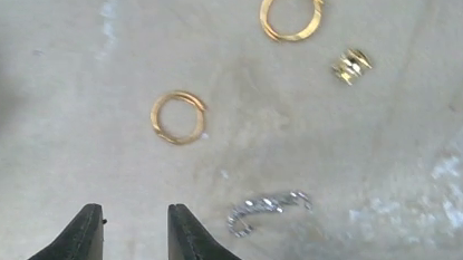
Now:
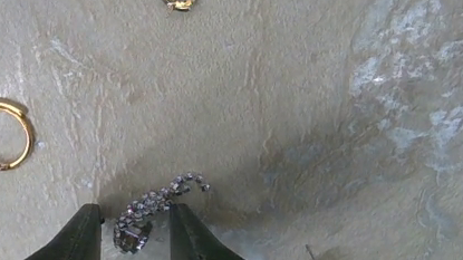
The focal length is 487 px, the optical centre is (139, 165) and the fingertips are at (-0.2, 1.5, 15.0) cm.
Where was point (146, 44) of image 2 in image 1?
[308, 93]
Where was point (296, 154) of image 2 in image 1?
[379, 204]
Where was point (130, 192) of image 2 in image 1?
[253, 191]
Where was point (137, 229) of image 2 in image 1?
[247, 220]
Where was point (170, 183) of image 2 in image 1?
[284, 195]
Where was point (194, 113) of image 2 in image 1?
[321, 151]
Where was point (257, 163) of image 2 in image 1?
[350, 201]
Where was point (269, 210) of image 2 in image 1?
[346, 238]
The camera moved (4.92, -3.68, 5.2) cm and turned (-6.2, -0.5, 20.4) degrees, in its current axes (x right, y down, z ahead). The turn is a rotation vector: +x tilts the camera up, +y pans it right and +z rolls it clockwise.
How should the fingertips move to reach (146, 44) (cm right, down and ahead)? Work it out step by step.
In image 1: (308, 93)
Lens distortion: small
With the camera's turn undone = (308, 93) rotated by (6.2, 0.5, -20.4) degrees = (271, -19)
Shift in x = 271 - 146 = 125 px
Pixels from centre = 271 - 139 = 132 px
Depth = (focal length × move right - pixels from centre × move ahead) / shift = (487 × 4.92 - 132 × 5.2) / 125 = (2396.04 - 686.4) / 125 = 1709.64 / 125 = 13.7 cm
Right of the camera = (x - centre x) × depth / focal length = (146 - 139) × 13.7 / 487 = 0.2 cm
Down from the camera = (y - centre y) × depth / focal length = (44 - 165) × 13.7 / 487 = -3.4 cm
Offset = (right, down, depth) - fingertips = (0.2, -3.4, 13.7) - (-0.2, 1.5, 15.0) = (0.4, -4.9, -1.3) cm
Would the fingertips close on that exact spot? no
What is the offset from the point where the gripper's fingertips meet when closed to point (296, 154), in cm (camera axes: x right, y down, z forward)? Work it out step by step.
In image 1: (379, 204)
Lens distortion: small
With the camera's turn undone = (379, 204) rotated by (6.2, 0.5, -20.4) degrees = (375, 65)
Shift in y = 65 - 154 = -89 px
Pixels from centre = 65 - 165 = -100 px
Depth = (focal length × move down - pixels from centre × move ahead) / shift = (487 × (-3.68) - (-100) × 5.2) / (-89) = (-1792.16 - (-520)) / (-89) = -1272.16 / (-89) = 14.3 cm
Right of the camera = (x - centre x) × depth / focal length = (296 - 139) × 14.3 / 487 = 4.6 cm
Down from the camera = (y - centre y) × depth / focal length = (154 - 165) × 14.3 / 487 = -0.3 cm
Offset = (right, down, depth) - fingertips = (4.6, -0.3, 14.3) - (-0.2, 1.5, 15.0) = (4.8, -1.8, -0.7) cm
Would the fingertips close on that exact spot? maybe
